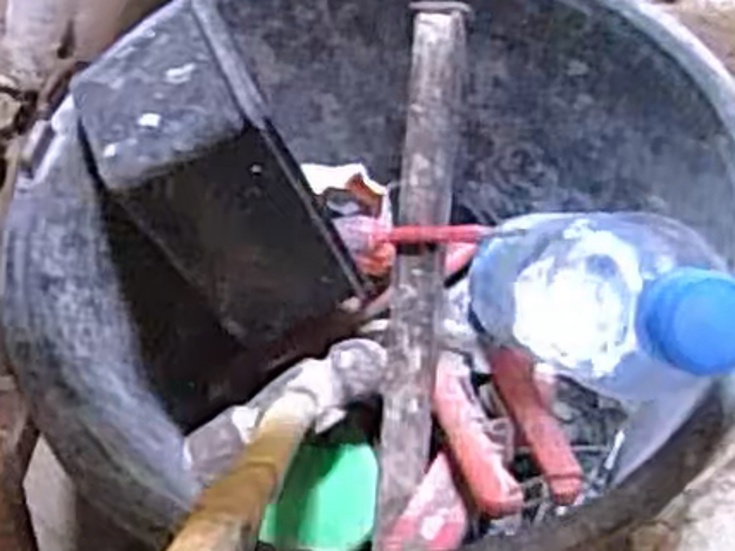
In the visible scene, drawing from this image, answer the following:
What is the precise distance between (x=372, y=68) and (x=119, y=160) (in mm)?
161

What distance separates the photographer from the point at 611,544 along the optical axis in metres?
0.551

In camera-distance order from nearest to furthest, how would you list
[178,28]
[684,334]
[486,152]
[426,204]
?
[684,334] → [178,28] → [426,204] → [486,152]

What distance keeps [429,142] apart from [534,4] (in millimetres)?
73

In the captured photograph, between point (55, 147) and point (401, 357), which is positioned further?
point (401, 357)

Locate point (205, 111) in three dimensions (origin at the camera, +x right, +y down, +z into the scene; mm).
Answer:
(-57, -58, 407)

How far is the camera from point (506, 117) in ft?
1.769

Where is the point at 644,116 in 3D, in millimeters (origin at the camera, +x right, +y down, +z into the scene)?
(116, -67, 477)

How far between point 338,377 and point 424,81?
0.133m

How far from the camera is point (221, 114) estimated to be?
0.404m

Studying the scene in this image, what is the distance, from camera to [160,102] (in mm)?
418

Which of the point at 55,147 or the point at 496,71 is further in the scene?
the point at 496,71

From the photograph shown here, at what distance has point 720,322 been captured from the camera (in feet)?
1.106

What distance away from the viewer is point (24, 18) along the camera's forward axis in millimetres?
695

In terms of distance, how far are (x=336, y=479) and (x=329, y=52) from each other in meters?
0.192

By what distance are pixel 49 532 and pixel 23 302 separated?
0.165 metres

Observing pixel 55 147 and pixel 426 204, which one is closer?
pixel 55 147

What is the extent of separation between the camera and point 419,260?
1.633 feet

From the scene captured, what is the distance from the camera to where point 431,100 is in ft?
1.625

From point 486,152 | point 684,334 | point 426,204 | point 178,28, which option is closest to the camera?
point 684,334

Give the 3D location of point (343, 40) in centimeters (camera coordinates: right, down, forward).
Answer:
(-1.1, -10.6, 51.9)

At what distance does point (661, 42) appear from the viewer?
45.2cm

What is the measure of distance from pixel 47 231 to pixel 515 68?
8.50 inches
